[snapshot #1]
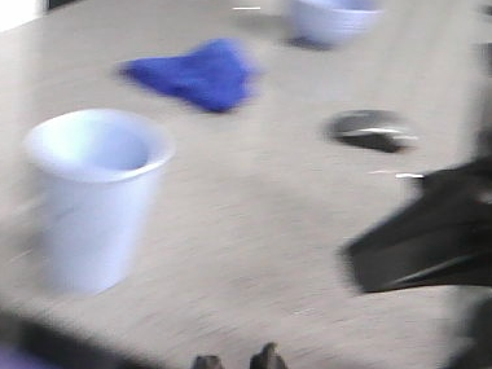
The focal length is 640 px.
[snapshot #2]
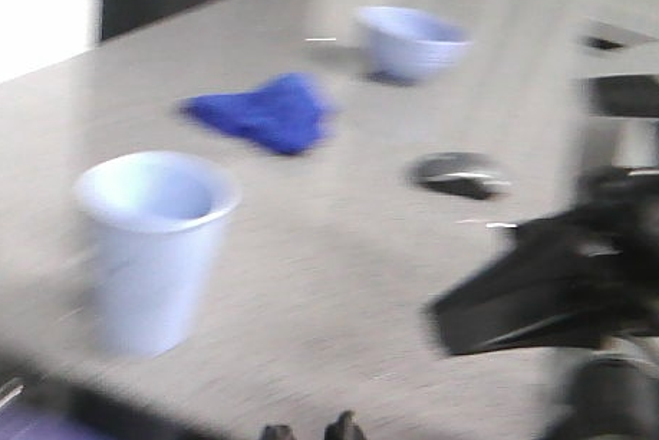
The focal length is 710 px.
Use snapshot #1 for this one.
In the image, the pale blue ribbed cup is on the left.
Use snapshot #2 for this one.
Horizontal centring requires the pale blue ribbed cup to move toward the right.
